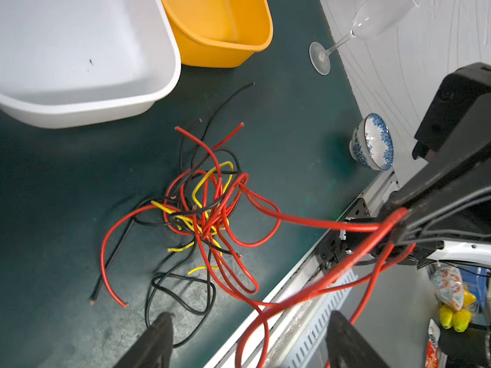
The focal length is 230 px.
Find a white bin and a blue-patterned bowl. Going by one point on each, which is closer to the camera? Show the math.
White bin: pixel (70, 63), depth ~ 23.0 cm
Blue-patterned bowl: pixel (376, 146), depth ~ 52.5 cm
Depths: 23.0 < 52.5
Closer to the camera: white bin
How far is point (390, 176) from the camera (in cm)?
61.9
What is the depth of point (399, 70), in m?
0.530
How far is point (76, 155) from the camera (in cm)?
22.5
